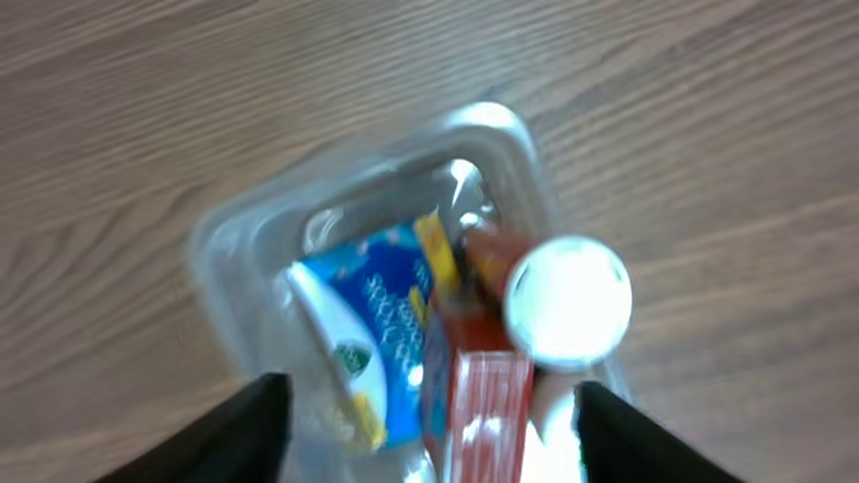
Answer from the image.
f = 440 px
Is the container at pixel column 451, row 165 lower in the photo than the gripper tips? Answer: no
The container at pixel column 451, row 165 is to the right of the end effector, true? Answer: yes
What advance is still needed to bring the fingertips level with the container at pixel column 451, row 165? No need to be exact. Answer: 17 centimeters
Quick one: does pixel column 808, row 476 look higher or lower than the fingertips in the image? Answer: lower
